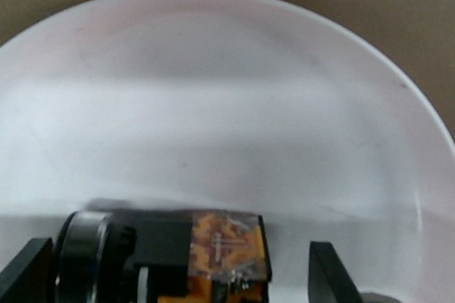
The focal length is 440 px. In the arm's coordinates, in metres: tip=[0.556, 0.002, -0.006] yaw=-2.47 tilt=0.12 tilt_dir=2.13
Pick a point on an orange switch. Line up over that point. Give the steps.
Orange switch: pixel (178, 276)
Where the gripper would land: (185, 252)
Gap right in the picture: about 0.001 m
Gap up in the picture: about 0.016 m (as if seen from straight overhead; perspective puts the point's pixel below the landing spot)
Picture right, in the arm's axes = (cos(yaw), sin(yaw)) = (cos(-2.47), sin(-2.47)) = (-0.783, -0.622)
Picture up, in the arm's axes = (-sin(yaw), cos(yaw)) = (0.622, -0.783)
Move = gap right * picture right + gap up * picture up = 0.001 * (-0.783, -0.622) + 0.016 * (0.622, -0.783) = (0.009, -0.013) m
New position = tip + move = (0.556, 0.002) + (0.009, -0.013) = (0.565, -0.011) m
Length of the move = sqrt(0.009^2 + (-0.013)^2) = 0.016 m
Lined up before the move (within 0.02 m)? 0.016 < 0.02, so yes
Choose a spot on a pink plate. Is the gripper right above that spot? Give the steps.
Pink plate: pixel (189, 102)
Where the gripper would land: (185, 252)
Gap right in the picture: about 0.004 m
Gap up in the picture: about 0.060 m
Picture right, in the arm's axes = (cos(yaw), sin(yaw)) = (cos(-2.47), sin(-2.47)) = (-0.783, -0.622)
Picture up, in the arm's axes = (-sin(yaw), cos(yaw)) = (0.622, -0.783)
Move = gap right * picture right + gap up * picture up = 0.004 * (-0.783, -0.622) + 0.060 * (0.622, -0.783) = (0.034, -0.049) m
New position = tip + move = (0.556, 0.002) + (0.034, -0.049) = (0.590, -0.047) m
Length of the move = sqrt(0.034^2 + (-0.049)^2) = 0.060 m
Lined up (within 0.02 m)? 0.060 >= 0.02, so no
